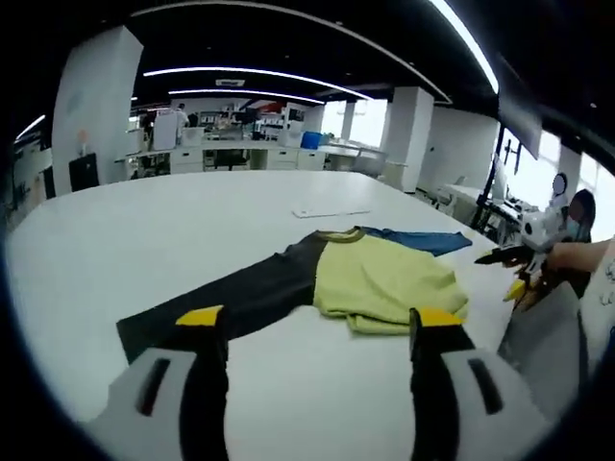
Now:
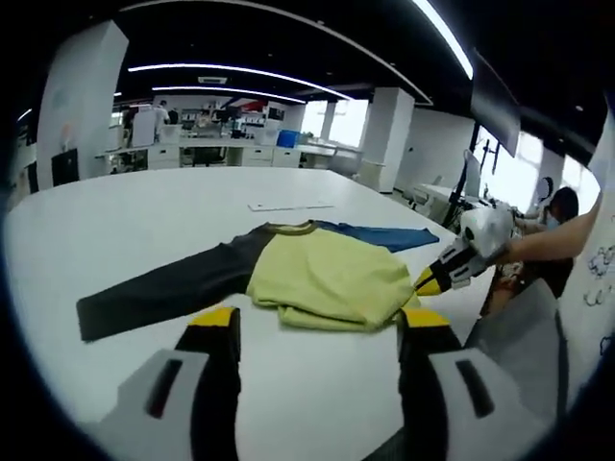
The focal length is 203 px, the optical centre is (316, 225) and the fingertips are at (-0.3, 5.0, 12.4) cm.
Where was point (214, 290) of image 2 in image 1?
[280, 303]
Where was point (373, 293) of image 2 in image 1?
[428, 299]
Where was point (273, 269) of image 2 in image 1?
[334, 278]
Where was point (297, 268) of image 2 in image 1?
[356, 276]
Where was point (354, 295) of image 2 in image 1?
[411, 301]
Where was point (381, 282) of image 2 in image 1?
[431, 288]
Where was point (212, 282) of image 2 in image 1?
[276, 295]
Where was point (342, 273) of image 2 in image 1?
[395, 280]
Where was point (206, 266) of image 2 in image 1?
[265, 278]
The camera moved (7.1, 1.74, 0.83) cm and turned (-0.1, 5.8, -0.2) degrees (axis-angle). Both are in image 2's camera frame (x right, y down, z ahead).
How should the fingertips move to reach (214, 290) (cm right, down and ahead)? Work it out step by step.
In image 1: (280, 303)
Lens distortion: too large to triangulate
Estimated depth ≈ 26.2 cm
Right of the camera ≈ -15.1 cm
Down from the camera ≈ 9.6 cm
From the fingertips = (right, down, depth) - fingertips = (-15.1, 9.6, 26.2) - (-0.3, 5.0, 12.4) = (-14.8, 4.6, 13.8) cm
If I closed now, would that point be between the fingertips? no
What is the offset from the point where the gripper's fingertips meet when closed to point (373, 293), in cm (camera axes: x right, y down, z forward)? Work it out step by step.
In image 1: (428, 299)
Lens distortion: too large to triangulate
Estimated depth ≈ 30.9 cm
Right of the camera ≈ 9.3 cm
Down from the camera ≈ 11.0 cm
From the fingertips = (right, down, depth) - fingertips = (9.3, 11.0, 30.9) - (-0.3, 5.0, 12.4) = (9.6, 6.0, 18.5) cm
If I closed now, would that point be between the fingertips? no
